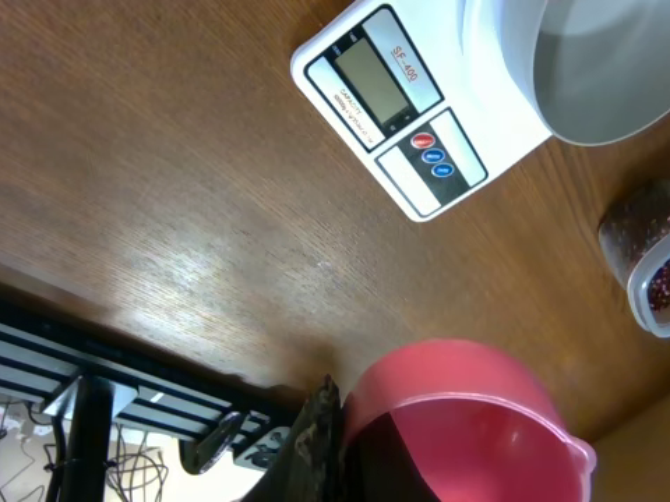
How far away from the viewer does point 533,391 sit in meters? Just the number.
0.082
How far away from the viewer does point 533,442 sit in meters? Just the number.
0.086
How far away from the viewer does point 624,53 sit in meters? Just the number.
0.249
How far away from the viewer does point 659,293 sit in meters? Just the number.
0.436
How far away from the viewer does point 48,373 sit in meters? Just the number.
0.316
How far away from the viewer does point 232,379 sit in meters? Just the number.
0.404
